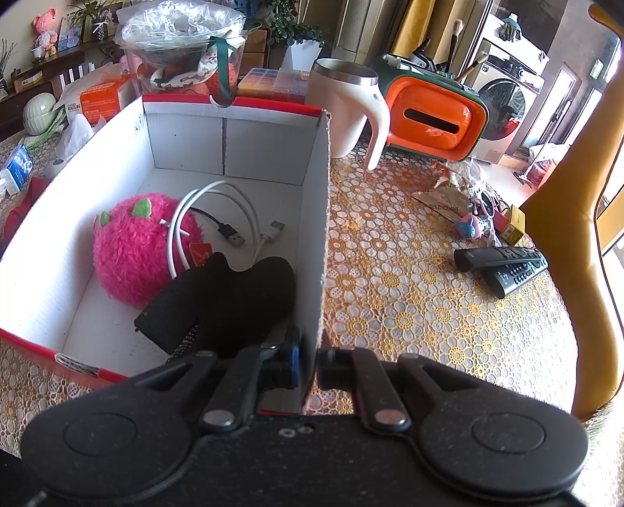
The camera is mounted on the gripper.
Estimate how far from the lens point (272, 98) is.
Looks like 44.4 cm.

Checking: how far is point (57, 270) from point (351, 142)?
I get 38.4 cm.

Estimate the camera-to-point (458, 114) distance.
It's 37.1 cm away.

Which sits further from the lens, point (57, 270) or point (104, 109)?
Point (104, 109) lies farther out.

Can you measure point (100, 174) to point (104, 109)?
It's about 30.5 cm.

